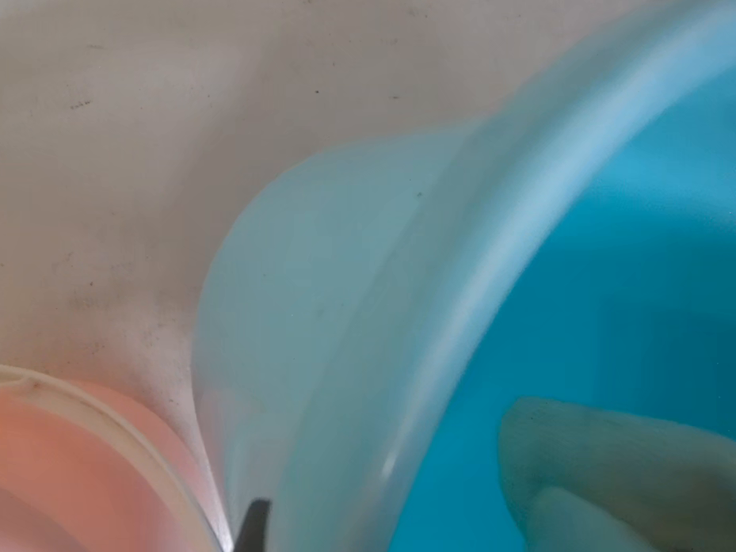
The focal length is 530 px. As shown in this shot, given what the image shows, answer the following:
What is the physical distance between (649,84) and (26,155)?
30.4 centimetres

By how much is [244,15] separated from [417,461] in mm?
279

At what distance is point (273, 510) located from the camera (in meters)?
0.08

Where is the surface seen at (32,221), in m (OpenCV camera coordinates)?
(-0.185, -0.028, 0.272)

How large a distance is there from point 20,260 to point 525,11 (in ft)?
1.03

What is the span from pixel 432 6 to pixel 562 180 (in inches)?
10.68

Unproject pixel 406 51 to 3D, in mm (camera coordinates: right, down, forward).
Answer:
(21, -121, 300)

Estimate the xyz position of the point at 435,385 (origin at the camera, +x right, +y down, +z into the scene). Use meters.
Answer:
(0.007, 0.012, 0.064)

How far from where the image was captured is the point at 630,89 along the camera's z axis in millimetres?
65

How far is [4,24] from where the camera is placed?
263 mm

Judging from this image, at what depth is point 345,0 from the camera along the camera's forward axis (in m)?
0.29

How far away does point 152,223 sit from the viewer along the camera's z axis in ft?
0.93

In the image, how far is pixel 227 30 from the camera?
0.28m

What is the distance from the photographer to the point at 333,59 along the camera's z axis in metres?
0.29

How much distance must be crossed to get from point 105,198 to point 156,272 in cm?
4.8

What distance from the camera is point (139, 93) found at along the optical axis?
0.907 feet

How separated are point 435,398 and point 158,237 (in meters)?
0.25

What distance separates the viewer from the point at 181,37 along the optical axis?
0.28m
